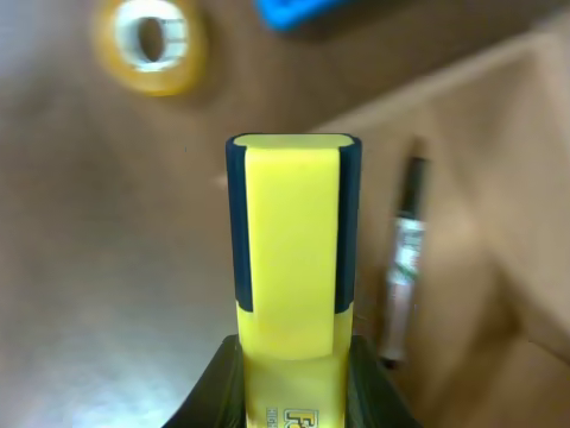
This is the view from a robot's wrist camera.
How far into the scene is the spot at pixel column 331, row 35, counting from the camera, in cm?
Approximately 23.1 centimeters
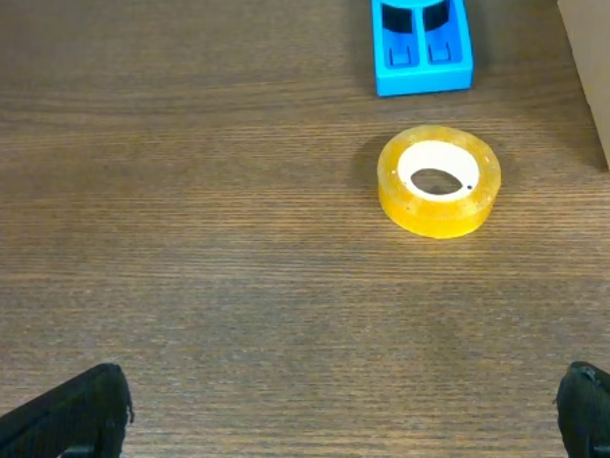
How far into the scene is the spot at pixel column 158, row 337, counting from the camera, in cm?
Approximately 20.6 centimeters
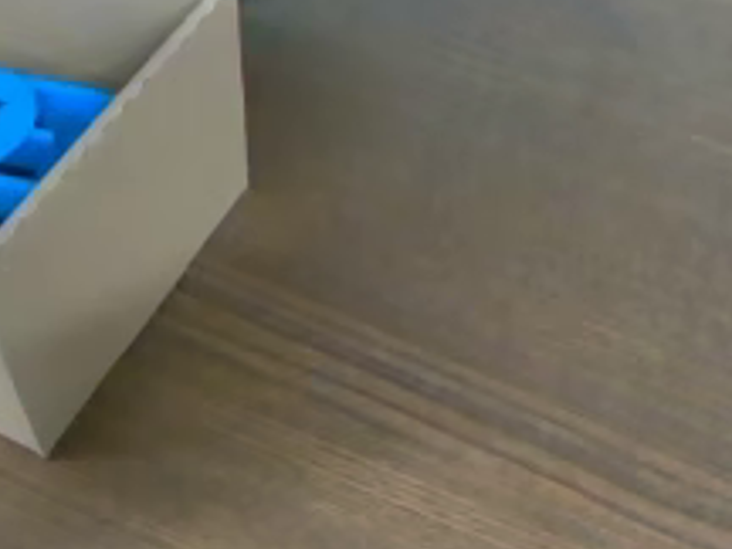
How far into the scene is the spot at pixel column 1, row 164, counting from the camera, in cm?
Approximately 38.8 centimeters
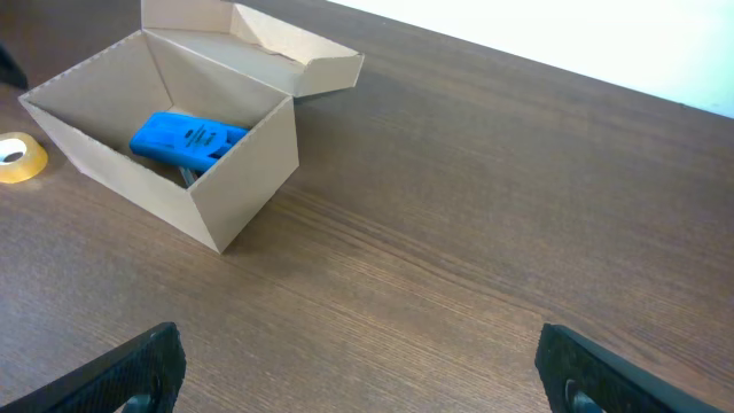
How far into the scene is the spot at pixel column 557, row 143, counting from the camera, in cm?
Approximately 48.4 centimeters
